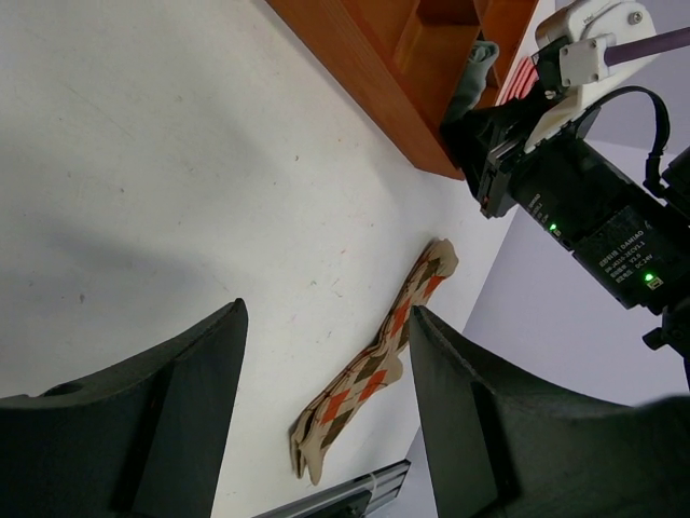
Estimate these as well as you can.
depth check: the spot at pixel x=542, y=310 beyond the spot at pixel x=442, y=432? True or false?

True.

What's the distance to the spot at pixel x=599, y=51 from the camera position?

18.8 cm.

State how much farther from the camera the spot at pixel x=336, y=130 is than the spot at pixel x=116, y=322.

8.4 cm.

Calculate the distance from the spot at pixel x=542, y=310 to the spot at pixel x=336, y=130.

62.7 cm.

